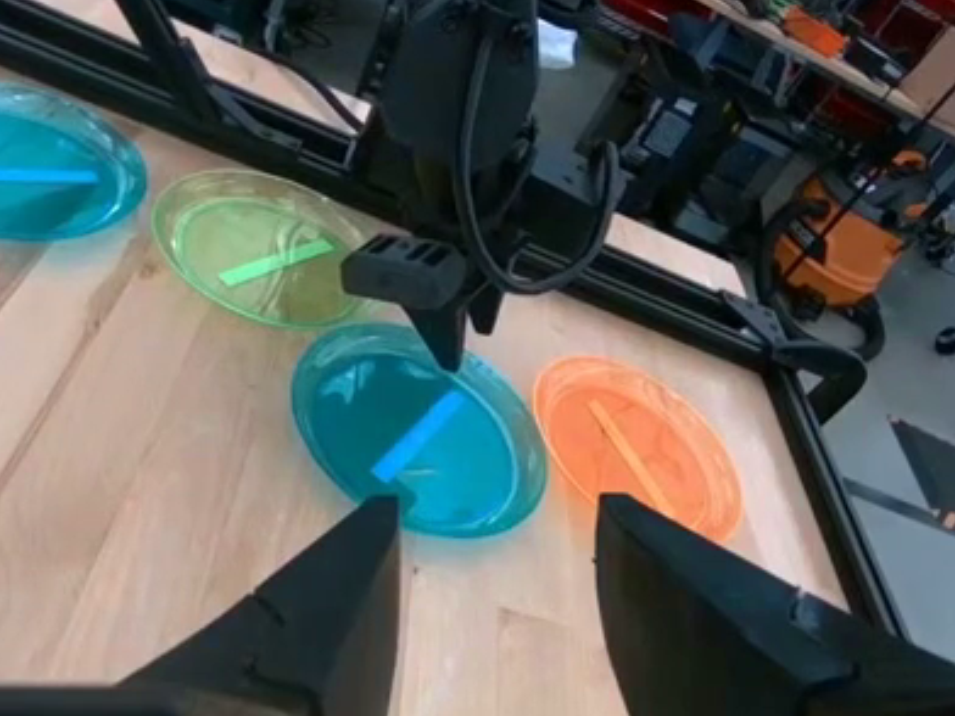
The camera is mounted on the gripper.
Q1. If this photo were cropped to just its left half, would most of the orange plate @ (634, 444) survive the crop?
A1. No.

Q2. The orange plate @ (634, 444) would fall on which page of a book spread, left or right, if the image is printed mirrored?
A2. Left.

